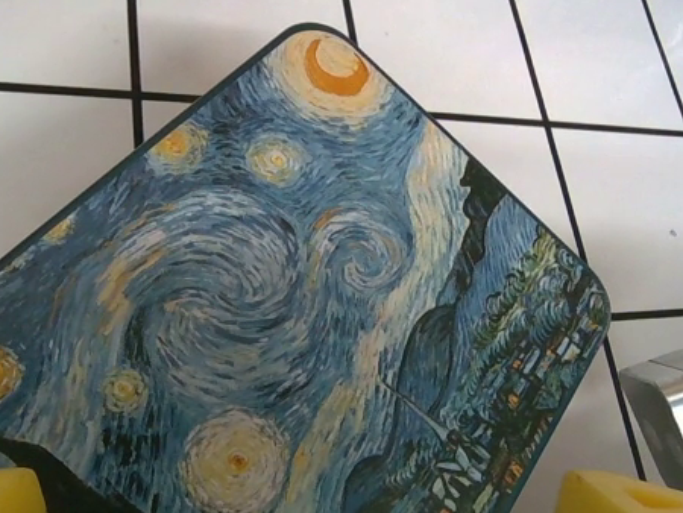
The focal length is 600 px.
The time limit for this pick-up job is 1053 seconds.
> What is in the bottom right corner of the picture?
It is a yellow piece that looks like one of the gripper's fingertips.
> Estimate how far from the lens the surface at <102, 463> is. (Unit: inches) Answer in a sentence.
The surface at <102, 463> lies at roughly 4.8 inches from the camera.
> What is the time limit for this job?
1053 seconds
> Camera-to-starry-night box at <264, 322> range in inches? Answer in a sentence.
The starry-night box at <264, 322> sits 5.6 inches from the camera.
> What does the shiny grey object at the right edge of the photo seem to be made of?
It seems to be made of metal.
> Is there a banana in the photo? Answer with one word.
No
